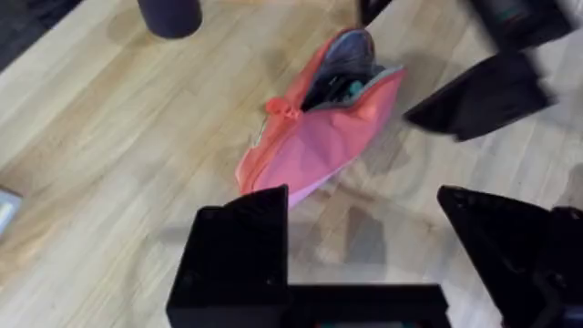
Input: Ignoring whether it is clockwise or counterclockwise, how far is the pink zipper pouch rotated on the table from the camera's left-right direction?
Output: Around 49 degrees.
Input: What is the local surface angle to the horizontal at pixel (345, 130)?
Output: Around 49 degrees.
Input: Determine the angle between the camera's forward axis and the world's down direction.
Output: Around 19 degrees.
